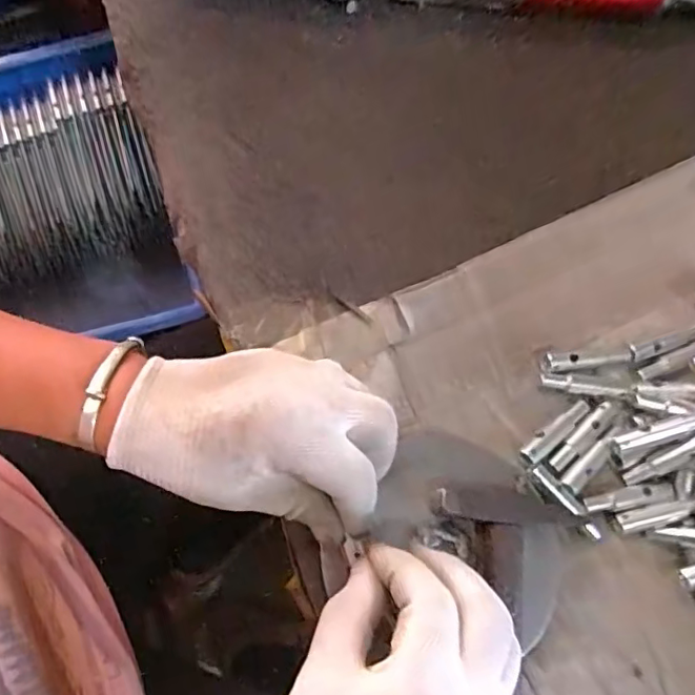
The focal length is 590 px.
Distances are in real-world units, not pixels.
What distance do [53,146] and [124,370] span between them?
0.408 m

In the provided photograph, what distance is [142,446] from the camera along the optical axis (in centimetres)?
25.8

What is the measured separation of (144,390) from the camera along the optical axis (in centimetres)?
26.6

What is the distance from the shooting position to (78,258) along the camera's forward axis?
0.632 metres

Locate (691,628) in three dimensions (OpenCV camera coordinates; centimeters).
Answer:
(17.8, 15.1, 32.9)

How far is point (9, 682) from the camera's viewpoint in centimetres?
22.2

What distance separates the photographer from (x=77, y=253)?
0.627 meters

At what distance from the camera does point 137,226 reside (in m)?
0.616

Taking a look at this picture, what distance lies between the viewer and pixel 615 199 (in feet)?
1.363

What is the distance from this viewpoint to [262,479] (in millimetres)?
266

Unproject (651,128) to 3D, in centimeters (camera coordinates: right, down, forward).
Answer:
(21.2, -15.2, 50.5)

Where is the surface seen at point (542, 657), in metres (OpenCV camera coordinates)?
(0.101, 0.168, 0.317)

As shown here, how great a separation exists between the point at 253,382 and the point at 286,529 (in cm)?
9.4

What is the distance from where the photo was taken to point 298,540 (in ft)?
1.014
